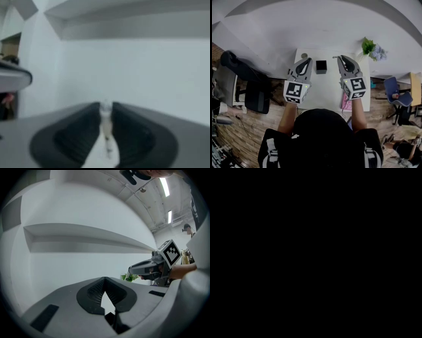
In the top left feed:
Input: What's the distance between the point at x=52, y=95 and the point at x=156, y=79?
(a) 26 inches (b) 49 inches (c) 92 inches
Output: (a)
Input: How far would I have to move to get from the point at x=99, y=67 to the point at x=119, y=87 in a straight line?
(a) 9 inches (b) 5 inches
Output: (b)
Input: How far is the point at x=52, y=95 from where the picture was taken?
(a) 65 inches (b) 30 inches (c) 14 inches
Output: (b)
Input: what depth is the point at x=180, y=87 at
(a) 25 inches (b) 97 inches (c) 13 inches (d) 49 inches
Output: (c)
Input: Compute the depth of the point at x=185, y=36 in camera coordinates.
(a) 11 inches (b) 6 inches
Output: (a)
